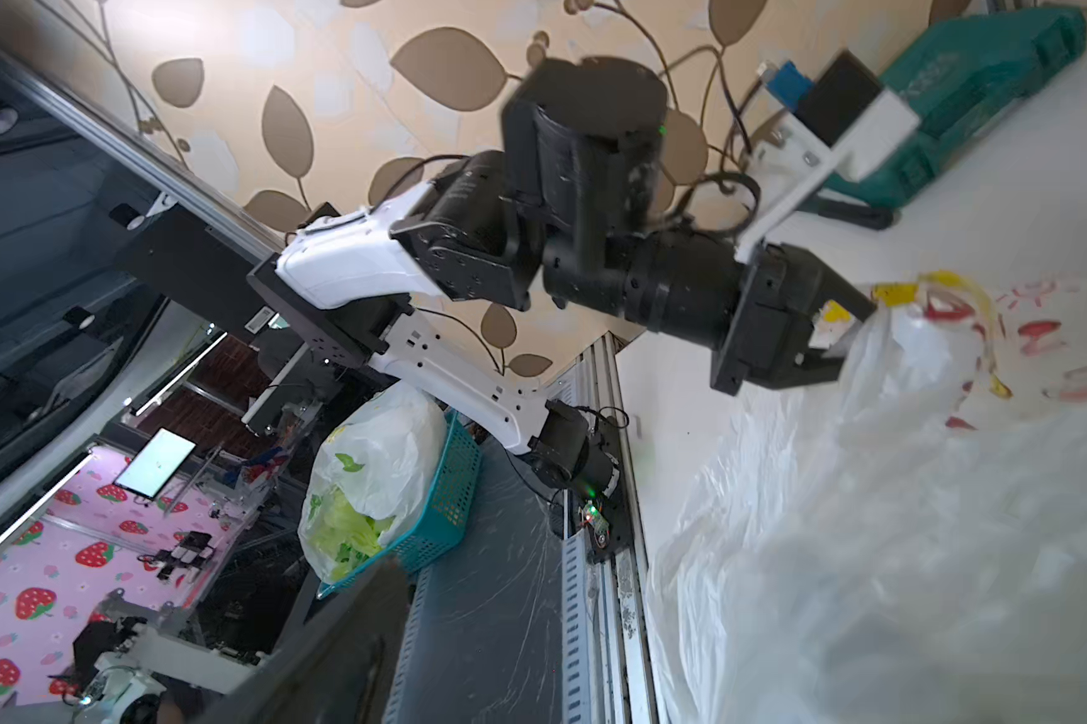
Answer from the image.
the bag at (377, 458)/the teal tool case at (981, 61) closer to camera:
the teal tool case
